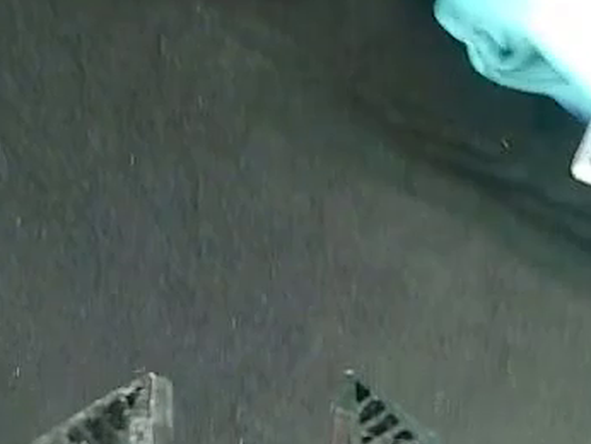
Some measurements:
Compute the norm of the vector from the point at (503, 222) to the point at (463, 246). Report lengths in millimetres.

Just about 17 mm.

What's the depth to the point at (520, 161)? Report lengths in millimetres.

Estimated at 295 mm.

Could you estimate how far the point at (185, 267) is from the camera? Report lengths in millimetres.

Maybe 269 mm.

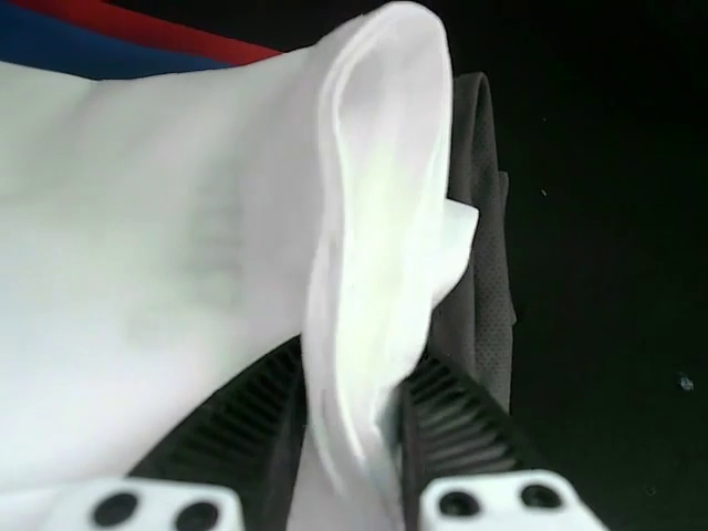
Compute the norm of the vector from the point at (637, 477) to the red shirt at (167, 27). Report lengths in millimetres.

Just about 301 mm.

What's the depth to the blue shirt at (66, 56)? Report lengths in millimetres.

Estimated at 196 mm.

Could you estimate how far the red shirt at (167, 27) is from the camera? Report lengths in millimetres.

Maybe 207 mm.

